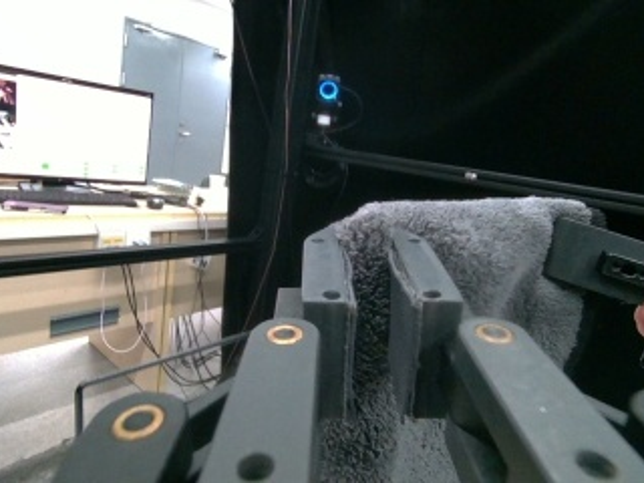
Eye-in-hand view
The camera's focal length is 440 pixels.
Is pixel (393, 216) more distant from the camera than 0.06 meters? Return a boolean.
true
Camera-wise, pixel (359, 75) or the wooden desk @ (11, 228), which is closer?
the wooden desk @ (11, 228)
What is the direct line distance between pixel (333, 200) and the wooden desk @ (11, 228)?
0.93 meters
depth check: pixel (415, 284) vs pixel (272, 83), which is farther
pixel (272, 83)
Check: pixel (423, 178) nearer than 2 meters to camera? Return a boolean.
true
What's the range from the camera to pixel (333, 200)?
1.46 meters
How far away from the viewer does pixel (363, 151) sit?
1.31 meters
